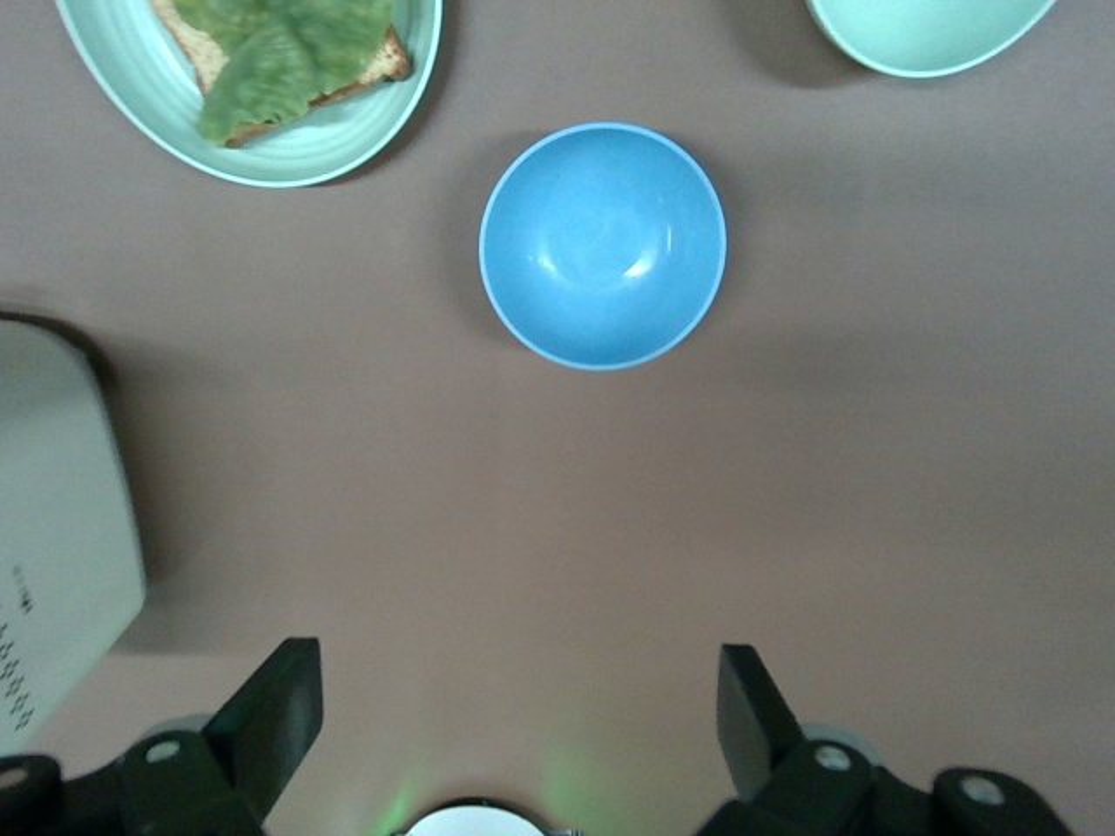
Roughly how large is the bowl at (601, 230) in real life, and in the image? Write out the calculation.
Real size ~ 13.4 cm
Edge pixels: (602, 122), (602, 368)
Apparent size = 368 - 122 = 246 px
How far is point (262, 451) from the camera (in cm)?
48.5
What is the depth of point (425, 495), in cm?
49.8
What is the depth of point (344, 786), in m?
0.63
